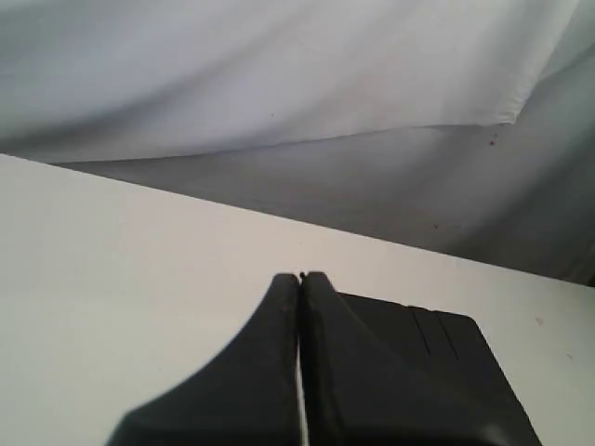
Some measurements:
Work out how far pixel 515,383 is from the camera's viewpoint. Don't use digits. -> Sixty-two centimetres.
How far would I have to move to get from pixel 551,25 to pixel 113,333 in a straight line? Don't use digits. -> Eighty-nine centimetres.
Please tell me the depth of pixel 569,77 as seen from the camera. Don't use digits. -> Ninety-three centimetres.
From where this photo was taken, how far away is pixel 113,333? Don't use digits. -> Forty-seven centimetres.
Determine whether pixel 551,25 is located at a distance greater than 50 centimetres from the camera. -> Yes.
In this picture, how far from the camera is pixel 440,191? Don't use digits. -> One hundred nine centimetres.
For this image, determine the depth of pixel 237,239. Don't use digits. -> Sixty-six centimetres.
